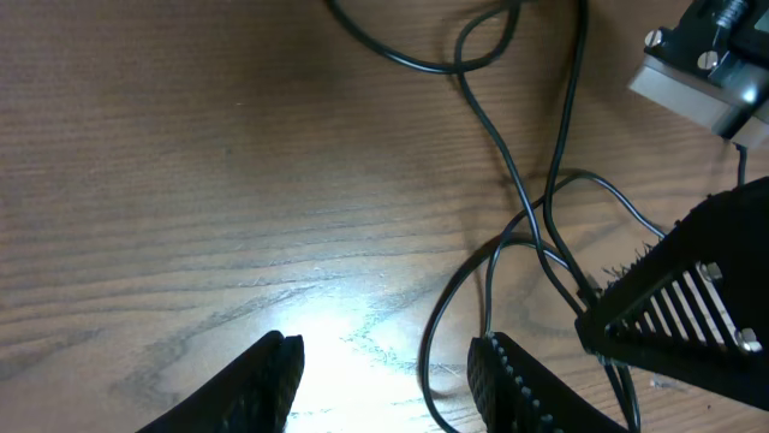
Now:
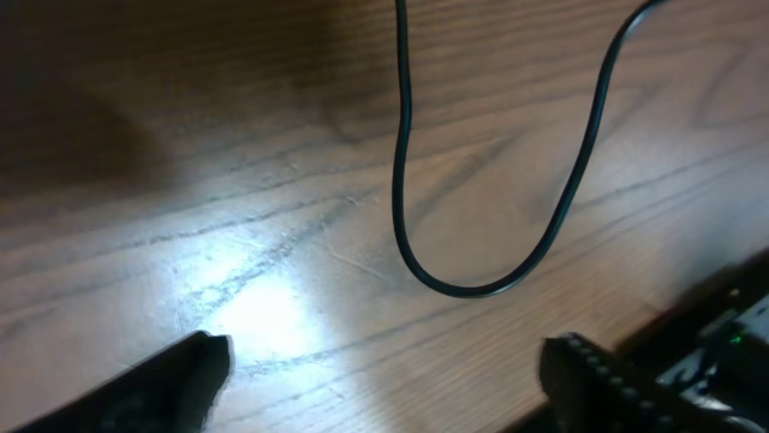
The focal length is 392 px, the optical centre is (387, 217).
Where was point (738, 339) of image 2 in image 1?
out of view
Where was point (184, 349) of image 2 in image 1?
on the gripper
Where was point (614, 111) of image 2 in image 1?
hidden
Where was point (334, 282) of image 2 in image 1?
[476, 309]
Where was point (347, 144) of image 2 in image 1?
[499, 212]
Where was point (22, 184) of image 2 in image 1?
[322, 209]
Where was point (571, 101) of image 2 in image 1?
[670, 201]
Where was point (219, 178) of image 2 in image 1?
[418, 222]
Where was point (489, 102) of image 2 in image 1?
[602, 195]
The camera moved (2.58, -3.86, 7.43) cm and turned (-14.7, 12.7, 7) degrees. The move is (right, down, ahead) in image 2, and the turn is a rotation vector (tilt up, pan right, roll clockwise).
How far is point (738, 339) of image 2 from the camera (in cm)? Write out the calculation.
Match in image 1: out of view, so can't triangulate
Estimated depth ≈ 30.6 cm
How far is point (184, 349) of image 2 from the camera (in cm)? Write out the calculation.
Match in image 1: it moves with the camera, so can't triangulate
Estimated depth ≈ 8.2 cm
